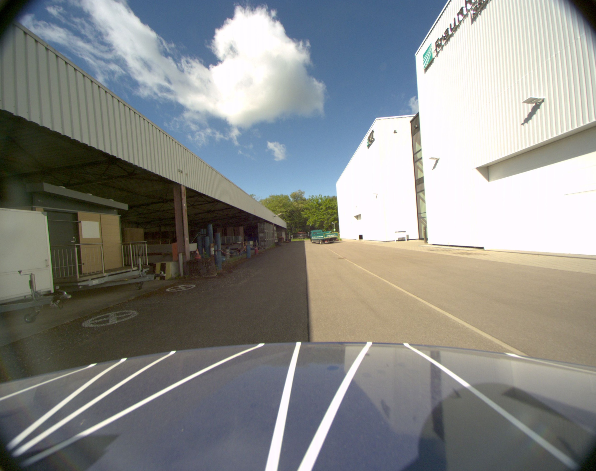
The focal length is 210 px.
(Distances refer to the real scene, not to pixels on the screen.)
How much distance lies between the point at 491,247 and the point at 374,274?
7.57 metres

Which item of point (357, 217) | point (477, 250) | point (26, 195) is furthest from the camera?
point (357, 217)

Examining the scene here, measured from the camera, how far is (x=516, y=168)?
9.67 meters

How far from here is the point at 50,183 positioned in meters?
10.3

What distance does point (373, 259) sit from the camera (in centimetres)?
1256

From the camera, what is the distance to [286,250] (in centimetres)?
2472

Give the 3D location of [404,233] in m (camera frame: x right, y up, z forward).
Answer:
(11.77, 0.47, 23.36)

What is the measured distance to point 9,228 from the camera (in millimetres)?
4365

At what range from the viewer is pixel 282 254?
19.2m

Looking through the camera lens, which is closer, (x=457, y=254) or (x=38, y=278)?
(x=38, y=278)

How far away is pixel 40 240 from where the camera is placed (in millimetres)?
4839

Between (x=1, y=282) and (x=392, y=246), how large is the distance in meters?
20.9

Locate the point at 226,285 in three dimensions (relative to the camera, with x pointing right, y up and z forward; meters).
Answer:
(-2.63, -1.72, 7.61)

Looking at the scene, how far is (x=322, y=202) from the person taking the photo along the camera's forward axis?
2802 inches

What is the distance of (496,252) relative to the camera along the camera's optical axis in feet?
34.9

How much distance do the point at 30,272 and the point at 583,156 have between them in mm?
16524

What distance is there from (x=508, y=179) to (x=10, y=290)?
17.5 meters

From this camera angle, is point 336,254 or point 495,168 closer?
point 495,168

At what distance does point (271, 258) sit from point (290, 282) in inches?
339

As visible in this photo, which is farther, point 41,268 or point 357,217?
point 357,217

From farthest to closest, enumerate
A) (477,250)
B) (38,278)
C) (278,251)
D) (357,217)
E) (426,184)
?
1. (357,217)
2. (278,251)
3. (426,184)
4. (477,250)
5. (38,278)

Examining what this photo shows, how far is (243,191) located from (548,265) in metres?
17.5

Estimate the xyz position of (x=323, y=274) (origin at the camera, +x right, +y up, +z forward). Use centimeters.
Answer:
(100, -155, 879)
